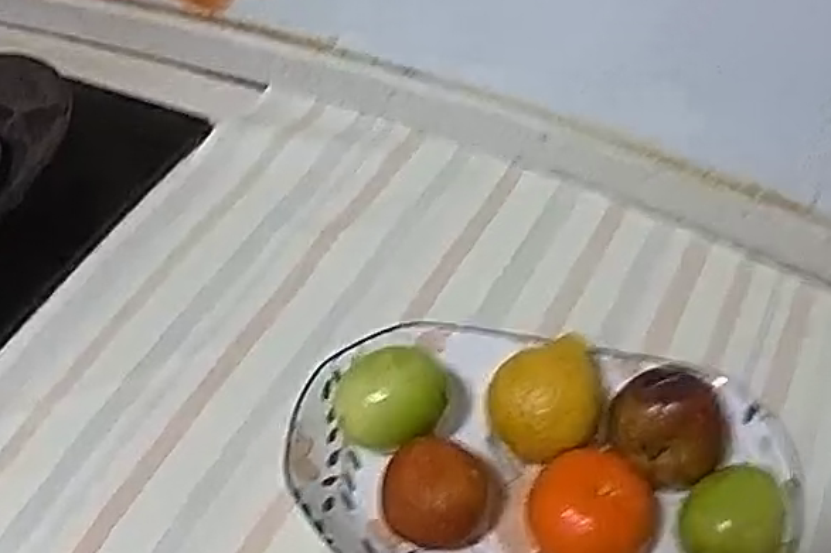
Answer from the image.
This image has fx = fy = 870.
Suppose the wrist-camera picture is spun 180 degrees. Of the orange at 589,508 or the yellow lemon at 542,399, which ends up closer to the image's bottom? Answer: the yellow lemon
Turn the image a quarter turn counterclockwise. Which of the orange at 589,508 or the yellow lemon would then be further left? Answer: the yellow lemon
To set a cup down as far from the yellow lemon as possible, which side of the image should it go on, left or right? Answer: left
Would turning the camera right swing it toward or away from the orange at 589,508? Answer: toward
